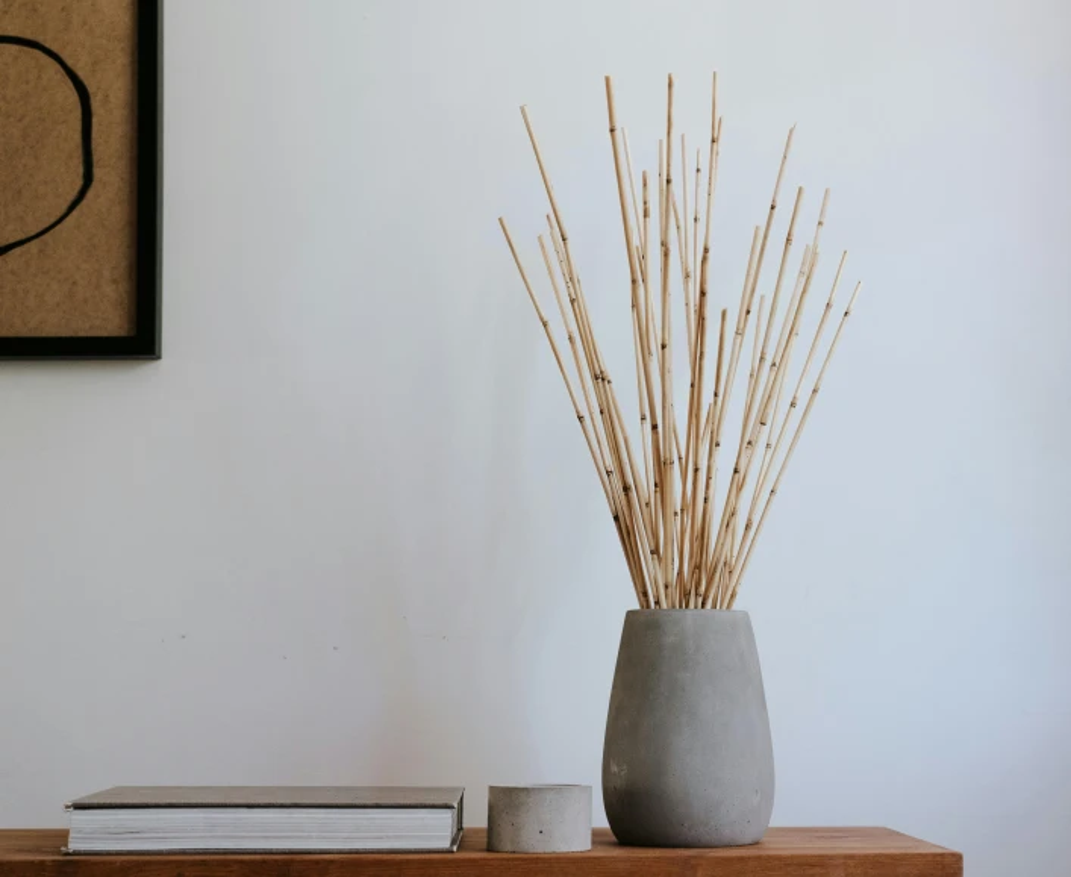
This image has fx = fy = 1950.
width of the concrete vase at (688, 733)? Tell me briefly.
Approximately 0.12 meters.
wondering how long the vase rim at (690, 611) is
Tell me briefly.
Maybe 0.09 meters.
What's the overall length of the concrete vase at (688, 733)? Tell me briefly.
Best guess, 0.18 meters.
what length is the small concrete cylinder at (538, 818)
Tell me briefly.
Probably 0.07 meters.
